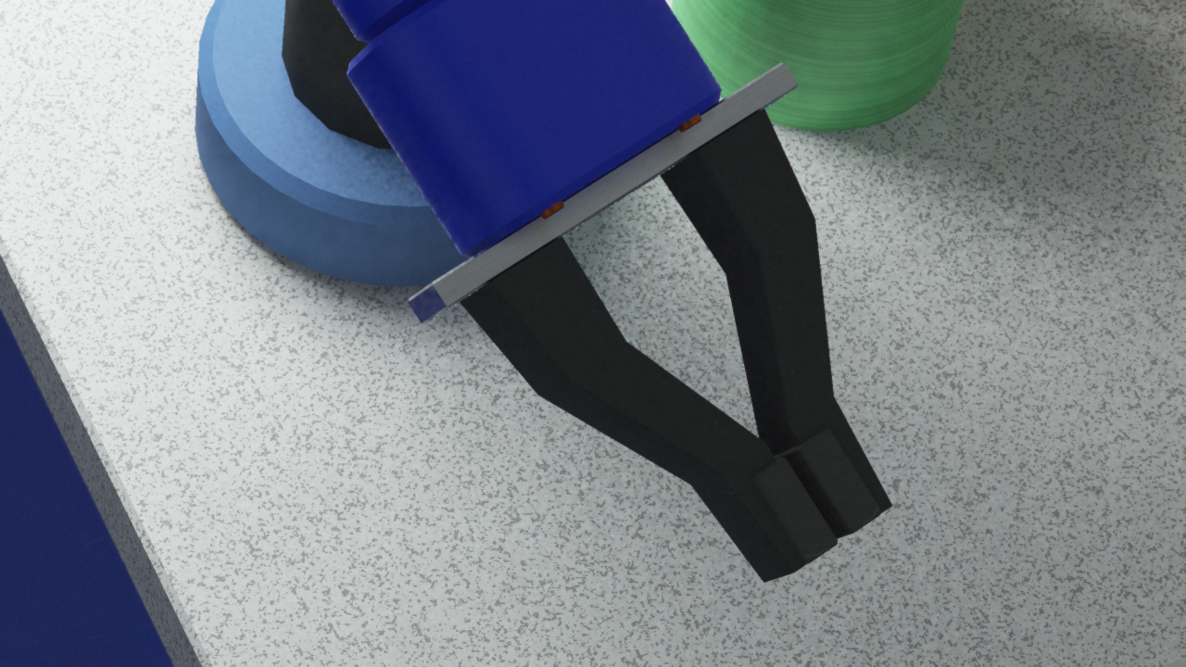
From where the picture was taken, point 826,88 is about 1166 millimeters away.
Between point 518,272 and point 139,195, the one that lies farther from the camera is point 139,195.
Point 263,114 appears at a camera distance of 1119 millimeters.
